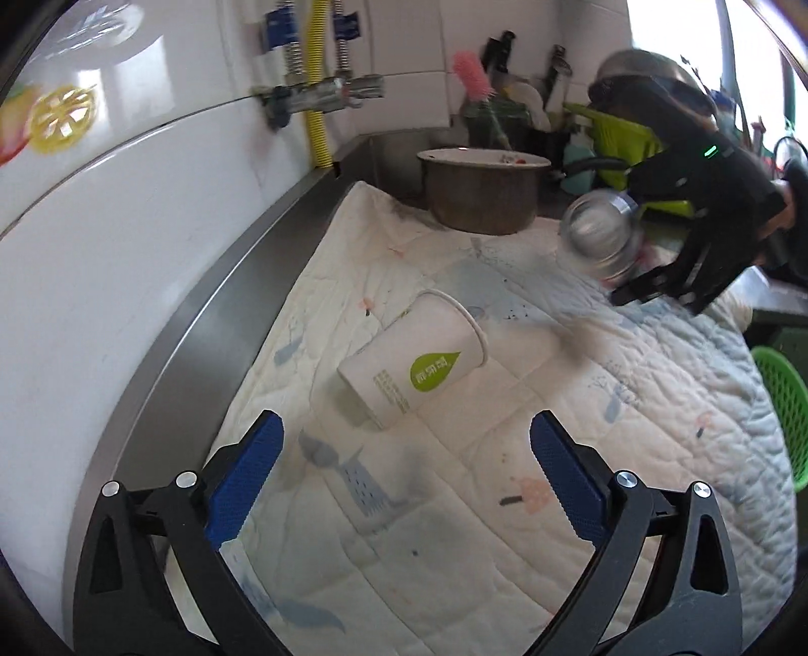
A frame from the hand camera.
The paper cup vs the brown enamel pot at pixel 480,197: smaller in real life is the paper cup.
The paper cup is the target; the vertical direction the brown enamel pot at pixel 480,197 needs to travel in the image is down.
Pushing the paper cup to the brown enamel pot at pixel 480,197 moves it, in depth from the camera, farther
